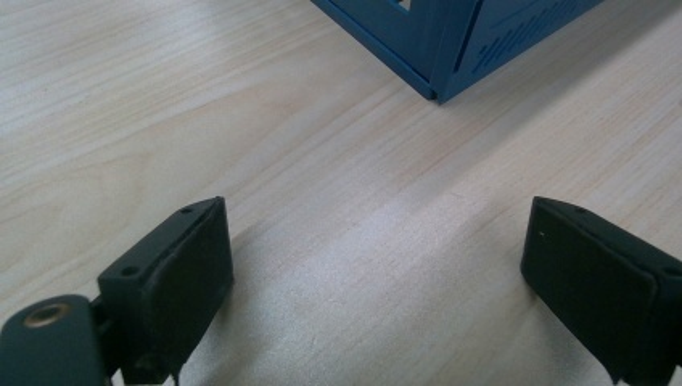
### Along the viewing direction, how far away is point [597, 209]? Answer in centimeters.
Looks like 11.2 cm.

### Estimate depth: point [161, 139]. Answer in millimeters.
126 mm, roughly.

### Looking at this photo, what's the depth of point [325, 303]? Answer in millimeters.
99 mm.

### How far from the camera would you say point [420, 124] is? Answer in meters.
It's 0.129 m away.

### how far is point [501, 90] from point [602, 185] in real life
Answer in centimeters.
Somewhere around 4.9 cm.

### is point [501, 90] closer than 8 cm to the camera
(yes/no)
No

